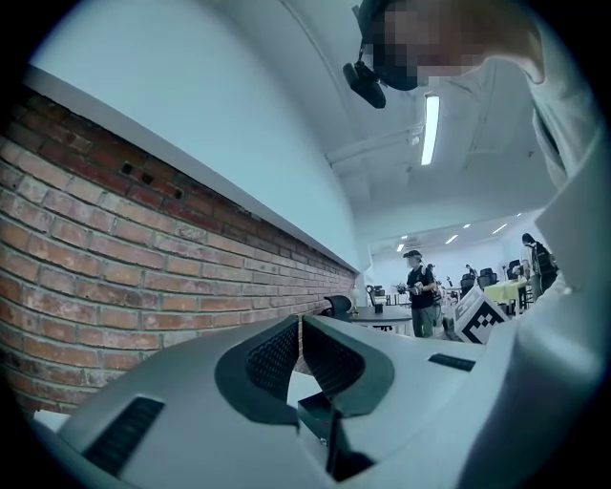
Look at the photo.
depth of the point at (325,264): 150 centimeters
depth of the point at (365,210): 321 centimeters
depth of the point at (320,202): 127 centimeters
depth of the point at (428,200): 257 centimeters
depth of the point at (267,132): 69 centimeters
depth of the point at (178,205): 39 centimeters
